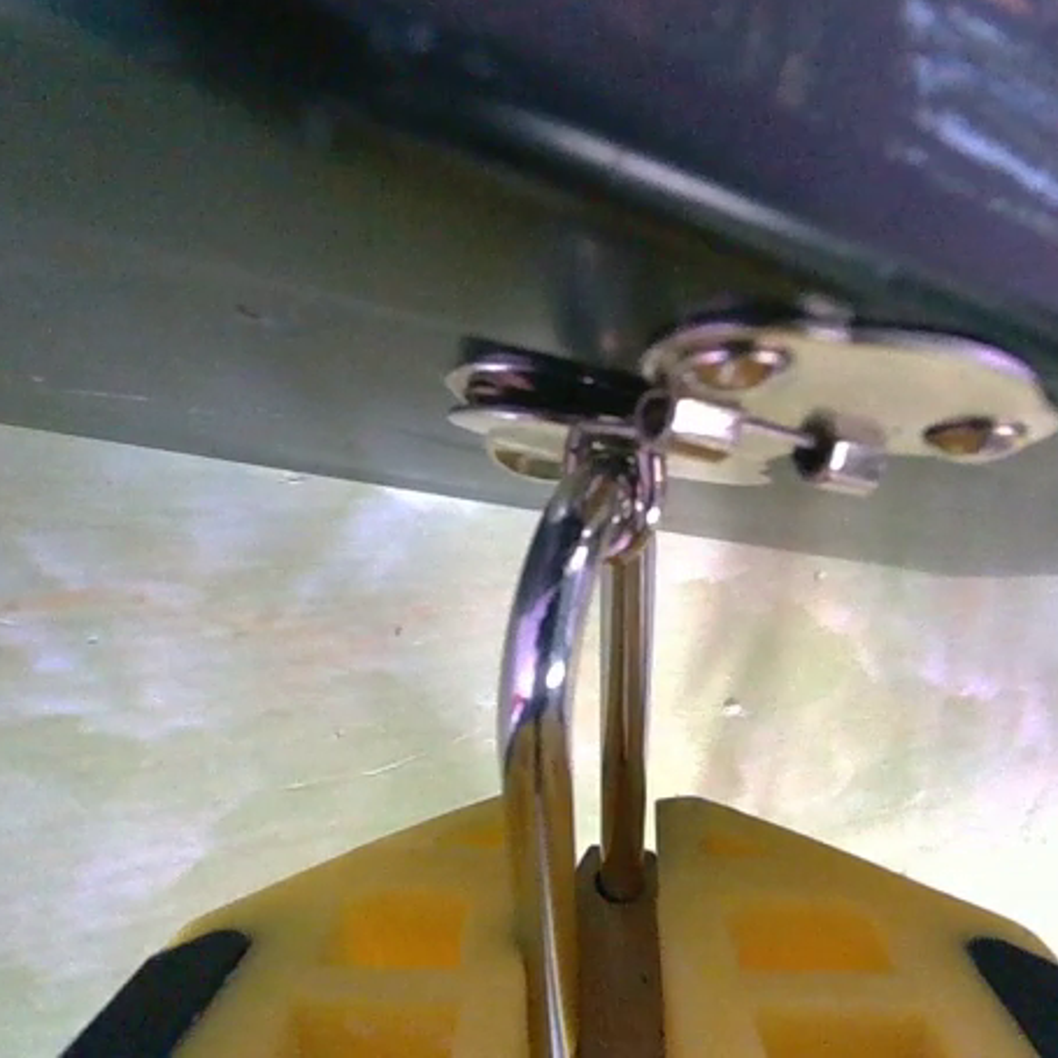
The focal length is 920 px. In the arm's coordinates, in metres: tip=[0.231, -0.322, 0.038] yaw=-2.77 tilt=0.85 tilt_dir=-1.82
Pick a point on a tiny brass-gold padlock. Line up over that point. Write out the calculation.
Tiny brass-gold padlock: at (538, 642)
Where the gripper would land: (493, 756)
Offset right in the image ~ -0.029 m (measured in the arm's xy plane; from this camera angle, the point appears right of the landing spot)
Offset up in the image ~ 0.016 m
Image right, in the arm's axes = (cos(yaw), sin(yaw)) = (cos(-2.77), sin(-2.77)) = (-0.932, -0.363)
Image up, in the arm's axes = (-sin(yaw), cos(yaw)) = (0.363, -0.932)
Move = offset right * image right + offset up * image up = -0.029 * (-0.932, -0.363) + 0.016 * (0.363, -0.932) = (0.033, -0.004) m
Goal = tip + move = (0.231, -0.322) + (0.033, -0.004) = (0.264, -0.326) m
Distance to move = sqrt(0.033**2 + (-0.004)**2) = 0.033 m
Lined up before moving (within 0.02 m)? 0.033 >= 0.02, so no
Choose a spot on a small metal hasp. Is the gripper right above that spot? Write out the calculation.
Small metal hasp: at (824, 387)
Where the gripper would land: (493, 756)
Offset right in the image ~ -0.020 m (measured in the arm's xy plane; from this camera angle, the point appears right of the landing spot)
Offset up in the image ~ 0.028 m
Image right, in the arm's axes = (cos(yaw), sin(yaw)) = (cos(-2.77), sin(-2.77)) = (-0.932, -0.363)
Image up, in the arm's axes = (-sin(yaw), cos(yaw)) = (0.363, -0.932)
Move = offset right * image right + offset up * image up = -0.020 * (-0.932, -0.363) + 0.028 * (0.363, -0.932) = (0.029, -0.019) m
Goal = tip + move = (0.231, -0.322) + (0.029, -0.019) = (0.260, -0.341) m
Distance to move = sqrt(0.029**2 + (-0.019)**2) = 0.035 m
Lined up (within 0.02 m)? 0.035 >= 0.02, so no
